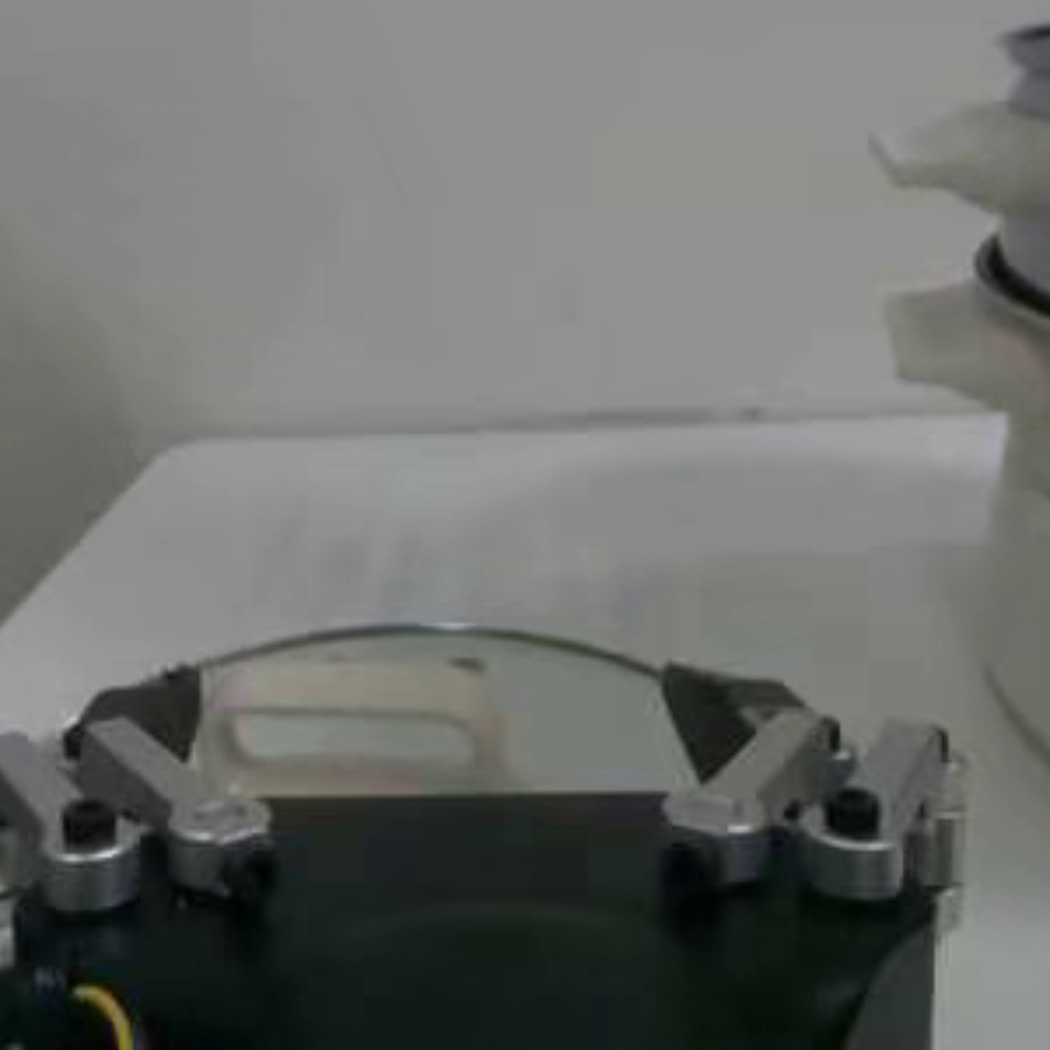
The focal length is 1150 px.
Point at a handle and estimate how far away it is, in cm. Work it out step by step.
Location: (967, 351)
Opposite edges: (958, 389), (986, 303)
Size in the image = √((986 - 958)² + (389 - 303)²) = 90 px
True size ≈ 2.8 cm
Distance = focal length × true size / size in the image = 1150 × 2.8 / 90 = 35.8 cm
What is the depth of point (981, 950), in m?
0.296
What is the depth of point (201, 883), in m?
0.156
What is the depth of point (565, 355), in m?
0.684
